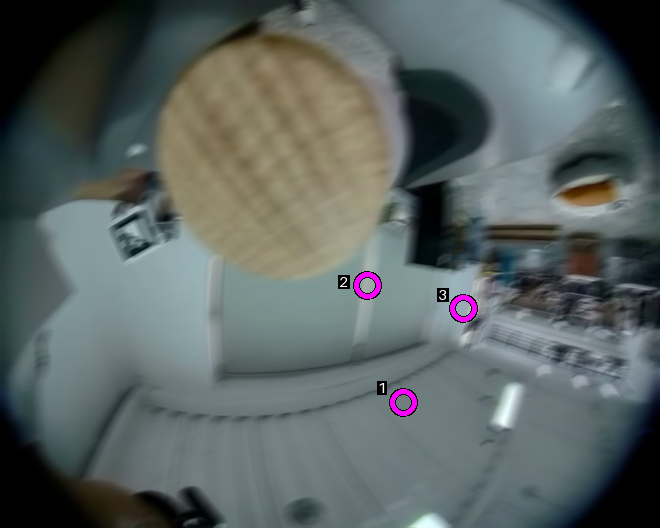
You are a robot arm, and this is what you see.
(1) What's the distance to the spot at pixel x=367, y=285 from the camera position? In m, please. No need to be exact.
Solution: The distance between the camera and the spot at pixel x=367, y=285 comes out to 2.0 m.
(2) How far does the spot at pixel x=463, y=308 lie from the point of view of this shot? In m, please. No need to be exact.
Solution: The spot at pixel x=463, y=308 sits 3.2 m from the camera.
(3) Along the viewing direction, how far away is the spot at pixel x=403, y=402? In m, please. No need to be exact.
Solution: In this image, the depth of the spot at pixel x=403, y=402 is roughly 1.6 m.
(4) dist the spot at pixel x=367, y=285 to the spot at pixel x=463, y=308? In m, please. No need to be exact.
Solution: The segment joining the spot at pixel x=367, y=285 and the spot at pixel x=463, y=308 has a length of 3.3 m.
